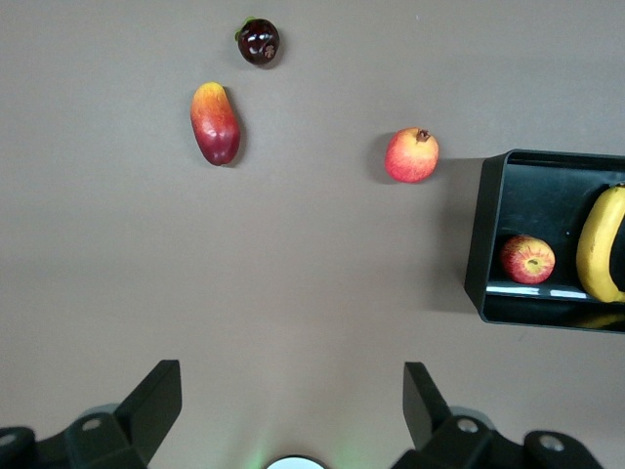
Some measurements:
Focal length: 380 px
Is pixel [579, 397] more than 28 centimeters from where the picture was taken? Yep.
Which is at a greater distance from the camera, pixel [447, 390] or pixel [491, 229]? Pixel [447, 390].
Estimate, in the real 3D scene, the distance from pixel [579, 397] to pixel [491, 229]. 39.4 centimeters.
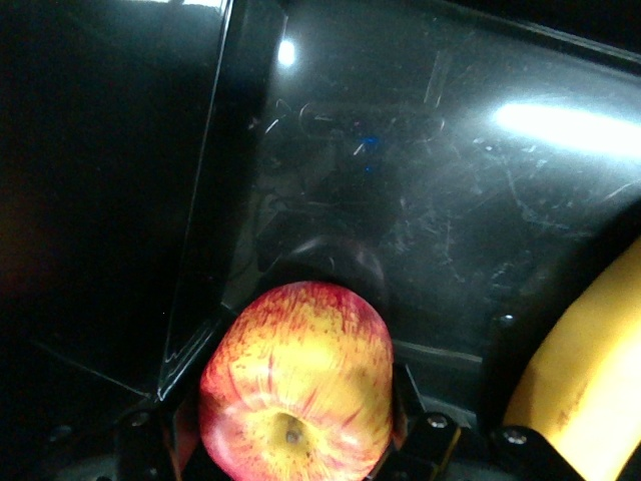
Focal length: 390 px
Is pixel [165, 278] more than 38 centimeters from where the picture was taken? Nope.
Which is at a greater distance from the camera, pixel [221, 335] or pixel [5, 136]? Pixel [221, 335].
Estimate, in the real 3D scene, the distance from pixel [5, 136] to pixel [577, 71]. 17.5 centimeters.
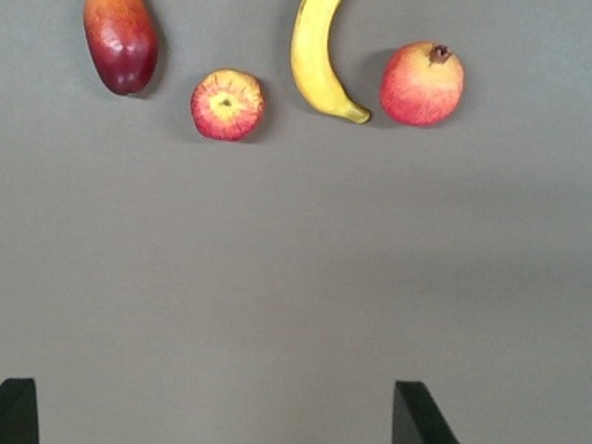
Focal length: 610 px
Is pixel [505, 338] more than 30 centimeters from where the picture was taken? Yep.
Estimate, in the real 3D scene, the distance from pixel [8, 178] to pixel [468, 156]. 49.4 centimeters.
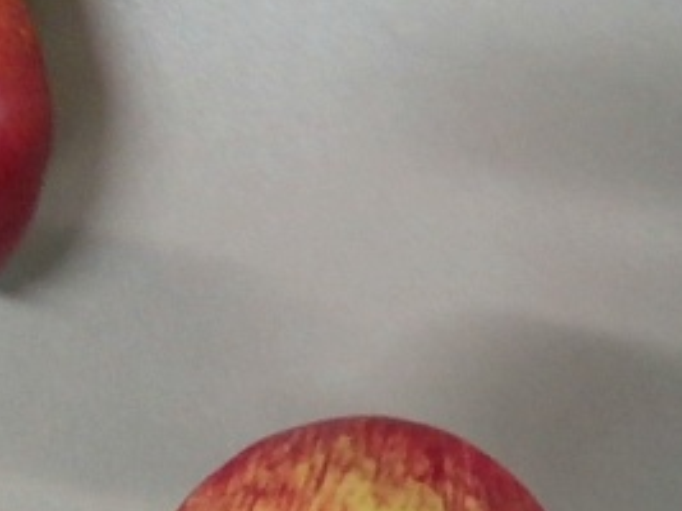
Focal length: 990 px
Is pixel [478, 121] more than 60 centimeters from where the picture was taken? Nope.
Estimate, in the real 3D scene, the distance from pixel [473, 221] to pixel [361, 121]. 3.7 centimeters.
